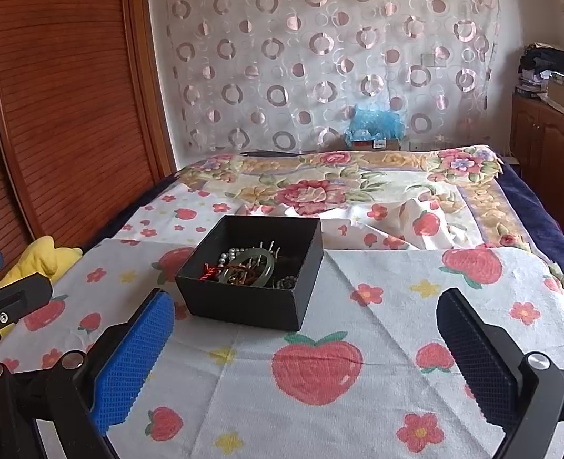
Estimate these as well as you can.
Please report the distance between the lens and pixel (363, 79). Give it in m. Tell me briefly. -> Roughly 1.88 m.
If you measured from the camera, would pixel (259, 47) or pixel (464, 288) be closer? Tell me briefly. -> Pixel (464, 288), I think.
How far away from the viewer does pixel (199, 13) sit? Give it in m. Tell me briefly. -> It's about 1.82 m away.
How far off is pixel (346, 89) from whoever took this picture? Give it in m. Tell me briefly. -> Somewhere near 1.94 m.
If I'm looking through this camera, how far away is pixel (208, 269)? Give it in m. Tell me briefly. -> Around 0.37 m.
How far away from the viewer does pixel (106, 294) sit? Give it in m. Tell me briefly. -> Roughly 0.39 m from the viewpoint.
